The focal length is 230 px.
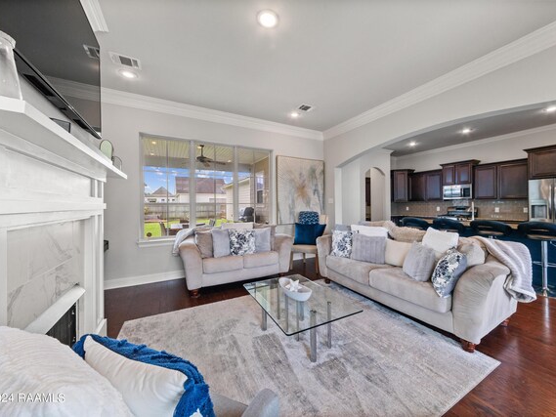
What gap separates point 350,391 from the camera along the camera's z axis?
4.84ft

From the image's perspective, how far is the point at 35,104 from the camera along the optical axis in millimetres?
1253

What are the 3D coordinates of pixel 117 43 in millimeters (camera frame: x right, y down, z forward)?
(-1612, -1674, 2443)

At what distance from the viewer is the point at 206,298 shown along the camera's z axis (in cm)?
310

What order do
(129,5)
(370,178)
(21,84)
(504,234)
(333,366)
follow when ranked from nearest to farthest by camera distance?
(21,84), (333,366), (129,5), (504,234), (370,178)

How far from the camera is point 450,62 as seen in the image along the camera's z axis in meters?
2.53

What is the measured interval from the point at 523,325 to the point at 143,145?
17.6ft

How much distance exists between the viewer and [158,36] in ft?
7.62

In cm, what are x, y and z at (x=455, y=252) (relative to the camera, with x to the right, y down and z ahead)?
(162, 40, 200)

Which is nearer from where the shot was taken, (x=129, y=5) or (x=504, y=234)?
(x=129, y=5)

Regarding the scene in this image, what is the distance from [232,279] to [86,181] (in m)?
2.14

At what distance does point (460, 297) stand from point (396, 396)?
3.23 ft

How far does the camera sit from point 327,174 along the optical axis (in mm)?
5065

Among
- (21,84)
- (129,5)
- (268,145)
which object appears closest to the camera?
(21,84)

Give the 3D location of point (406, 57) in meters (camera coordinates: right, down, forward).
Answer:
(1.44, -1.69, 2.49)

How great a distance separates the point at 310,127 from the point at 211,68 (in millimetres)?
2467

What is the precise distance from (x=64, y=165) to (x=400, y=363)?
2.55 meters

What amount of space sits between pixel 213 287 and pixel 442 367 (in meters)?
2.88

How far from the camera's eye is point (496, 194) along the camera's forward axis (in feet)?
16.3

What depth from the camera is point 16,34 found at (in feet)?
3.34

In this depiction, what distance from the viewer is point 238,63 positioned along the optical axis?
2717 mm

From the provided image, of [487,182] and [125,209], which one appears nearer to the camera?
[125,209]

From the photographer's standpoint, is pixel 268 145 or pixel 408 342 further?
pixel 268 145
